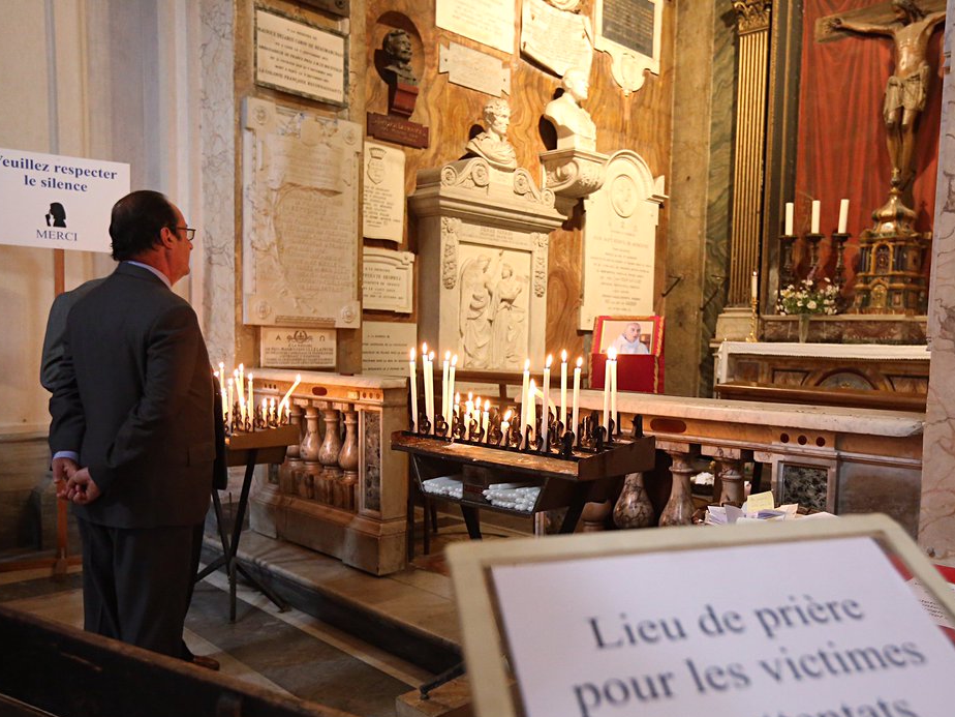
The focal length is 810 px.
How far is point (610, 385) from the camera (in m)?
2.871
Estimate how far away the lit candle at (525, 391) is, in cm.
300.8
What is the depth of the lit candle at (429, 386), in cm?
319.1
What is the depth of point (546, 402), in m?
2.813
